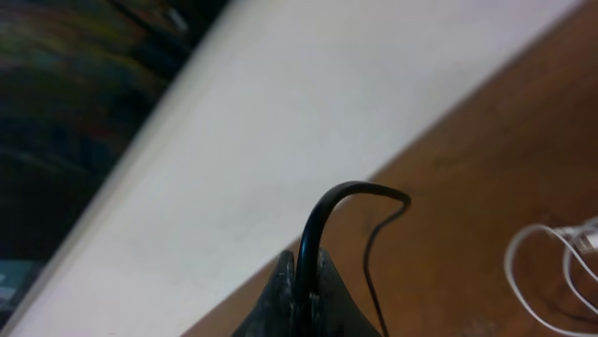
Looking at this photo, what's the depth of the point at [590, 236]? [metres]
0.329
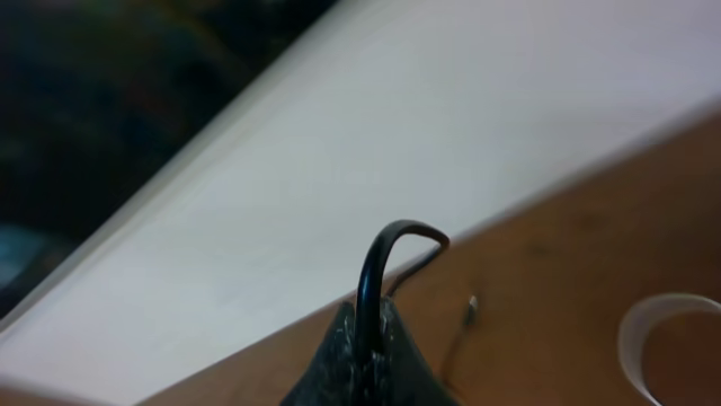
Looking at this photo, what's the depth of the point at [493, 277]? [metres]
0.528
